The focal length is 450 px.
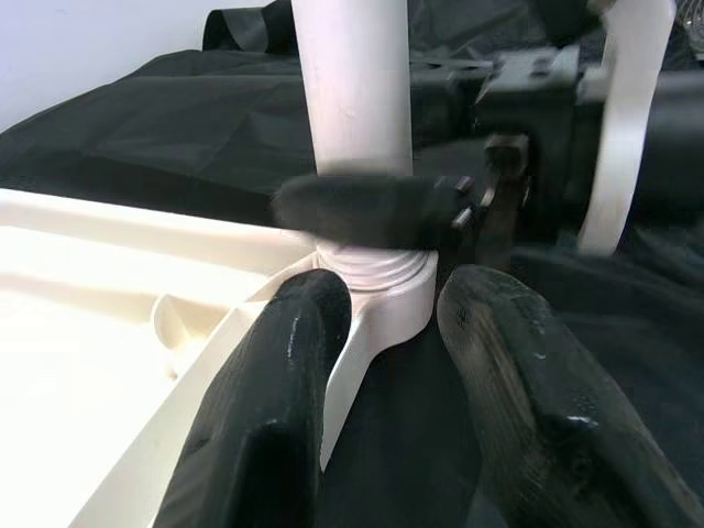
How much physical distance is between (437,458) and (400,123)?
0.379ft

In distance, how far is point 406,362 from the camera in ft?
0.64

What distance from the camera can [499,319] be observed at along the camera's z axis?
0.07 m

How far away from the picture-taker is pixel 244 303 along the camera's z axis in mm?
170

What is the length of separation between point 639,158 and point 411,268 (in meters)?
0.08

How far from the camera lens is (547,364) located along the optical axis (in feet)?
0.20

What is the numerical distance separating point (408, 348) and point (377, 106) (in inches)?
4.33

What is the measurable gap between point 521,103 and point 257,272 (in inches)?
5.06

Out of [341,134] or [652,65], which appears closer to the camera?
[652,65]

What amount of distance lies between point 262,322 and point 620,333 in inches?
6.74

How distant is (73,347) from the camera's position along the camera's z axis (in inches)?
7.85

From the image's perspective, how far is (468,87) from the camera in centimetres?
14.7

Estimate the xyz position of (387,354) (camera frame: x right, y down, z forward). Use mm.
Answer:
(14, 41, 199)

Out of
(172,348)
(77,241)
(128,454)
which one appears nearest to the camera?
(128,454)

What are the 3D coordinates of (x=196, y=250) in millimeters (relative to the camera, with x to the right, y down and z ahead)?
(-76, -6, 214)

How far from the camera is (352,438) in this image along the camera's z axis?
0.17 metres

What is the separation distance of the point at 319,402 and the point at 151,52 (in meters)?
0.71

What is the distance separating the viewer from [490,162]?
0.13 meters

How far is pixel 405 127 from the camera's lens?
14.2cm

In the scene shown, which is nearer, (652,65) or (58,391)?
(652,65)

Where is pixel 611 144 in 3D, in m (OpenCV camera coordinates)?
(0.063, -0.029, 0.109)

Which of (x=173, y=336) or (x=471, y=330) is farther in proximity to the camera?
(x=173, y=336)

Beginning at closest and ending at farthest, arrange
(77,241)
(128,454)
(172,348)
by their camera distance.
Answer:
(128,454) → (172,348) → (77,241)
